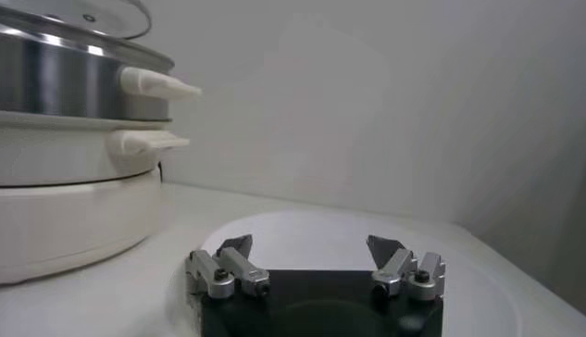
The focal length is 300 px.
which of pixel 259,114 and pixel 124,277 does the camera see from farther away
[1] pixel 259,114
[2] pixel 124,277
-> [1]
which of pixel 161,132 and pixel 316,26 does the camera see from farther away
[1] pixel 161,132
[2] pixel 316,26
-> [2]
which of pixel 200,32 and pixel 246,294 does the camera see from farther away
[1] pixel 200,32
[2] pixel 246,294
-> [1]
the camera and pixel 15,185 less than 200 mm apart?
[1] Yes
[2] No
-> [2]
